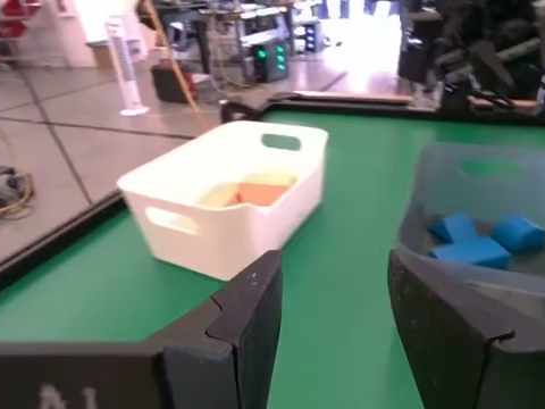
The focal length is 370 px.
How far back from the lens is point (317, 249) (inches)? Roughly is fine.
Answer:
14 inches
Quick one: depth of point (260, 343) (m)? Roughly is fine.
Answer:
0.07 meters
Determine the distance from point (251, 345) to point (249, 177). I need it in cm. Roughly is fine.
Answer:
41 centimeters
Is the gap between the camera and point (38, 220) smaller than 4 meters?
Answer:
yes
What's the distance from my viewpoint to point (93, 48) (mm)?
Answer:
5235 millimeters
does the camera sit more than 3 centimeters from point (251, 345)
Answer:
yes
